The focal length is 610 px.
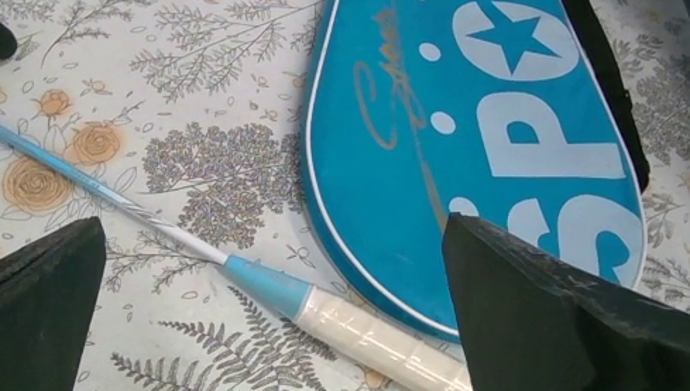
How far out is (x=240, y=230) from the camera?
36.0 centimetres

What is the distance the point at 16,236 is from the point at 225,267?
11.5 centimetres

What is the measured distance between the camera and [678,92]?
0.559m

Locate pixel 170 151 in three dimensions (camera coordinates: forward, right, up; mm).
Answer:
(368, -109, 27)

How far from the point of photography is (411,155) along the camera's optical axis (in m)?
0.411

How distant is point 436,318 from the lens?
0.352 meters

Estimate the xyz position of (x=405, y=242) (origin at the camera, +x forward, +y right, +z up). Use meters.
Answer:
(0.372, 0.035, -0.027)

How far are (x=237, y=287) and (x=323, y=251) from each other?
58 mm

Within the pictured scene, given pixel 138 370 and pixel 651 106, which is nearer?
pixel 138 370

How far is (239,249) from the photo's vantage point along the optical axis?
1.163 ft

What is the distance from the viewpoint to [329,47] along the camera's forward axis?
425mm

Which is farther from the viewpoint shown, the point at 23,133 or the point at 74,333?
the point at 23,133

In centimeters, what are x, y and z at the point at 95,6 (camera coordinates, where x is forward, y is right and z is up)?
(40.0, -17.4, 13.2)

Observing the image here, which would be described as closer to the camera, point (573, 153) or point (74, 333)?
point (74, 333)

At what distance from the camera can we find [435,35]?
48.1cm

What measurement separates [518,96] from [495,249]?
0.372 meters

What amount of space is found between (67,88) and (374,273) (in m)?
0.222

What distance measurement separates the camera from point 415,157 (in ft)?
1.353

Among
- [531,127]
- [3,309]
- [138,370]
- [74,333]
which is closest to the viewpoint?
[3,309]

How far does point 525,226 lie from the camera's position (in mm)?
413

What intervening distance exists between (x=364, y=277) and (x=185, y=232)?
0.342ft

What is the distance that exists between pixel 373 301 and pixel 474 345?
0.754ft

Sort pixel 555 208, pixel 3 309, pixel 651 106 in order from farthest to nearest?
1. pixel 651 106
2. pixel 555 208
3. pixel 3 309
